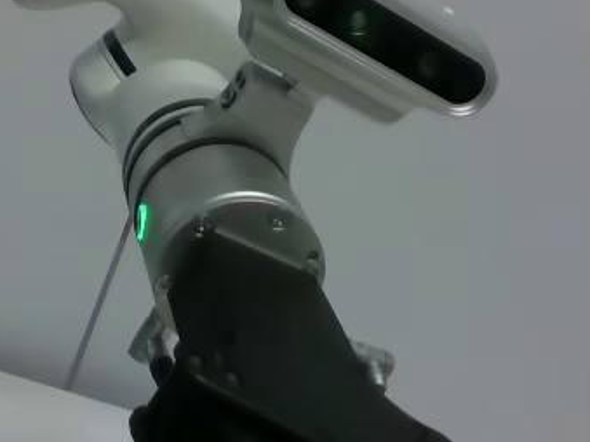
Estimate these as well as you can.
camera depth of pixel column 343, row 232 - 79cm
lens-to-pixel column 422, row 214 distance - 80cm
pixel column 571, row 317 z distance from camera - 84cm
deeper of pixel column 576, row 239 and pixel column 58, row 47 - Pixel column 576, row 239
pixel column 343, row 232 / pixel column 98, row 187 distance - 19cm
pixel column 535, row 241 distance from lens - 83cm
